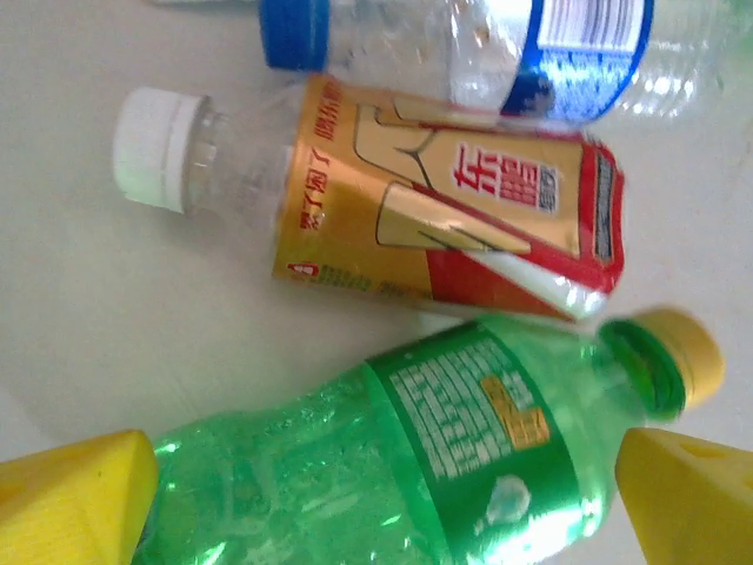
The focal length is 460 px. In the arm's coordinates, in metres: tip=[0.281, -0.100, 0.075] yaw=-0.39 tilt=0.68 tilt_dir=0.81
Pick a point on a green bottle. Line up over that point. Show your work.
Green bottle: at (466, 446)
Spot straight below the gripper: (375, 448)
Gap right in the image ~ 0.020 m
Gap up in the image ~ -0.001 m
Image right, in the arm's axes = (cos(yaw), sin(yaw)) = (cos(-0.39), sin(-0.39)) = (0.925, -0.380)
Image up, in the arm's axes = (-sin(yaw), cos(yaw)) = (0.380, 0.925)
Move = gap right * image right + gap up * image up = 0.020 * (0.925, -0.380) + (-0.001) * (0.380, 0.925) = (0.018, -0.009) m
Goal = tip + move = (0.281, -0.100) + (0.018, -0.009) = (0.299, -0.109) m
Length of the move = sqrt(0.018**2 + (-0.009)**2) = 0.02012 m
Lined up to begin with (within 0.02 m)? 0.02012 >= 0.02, so no
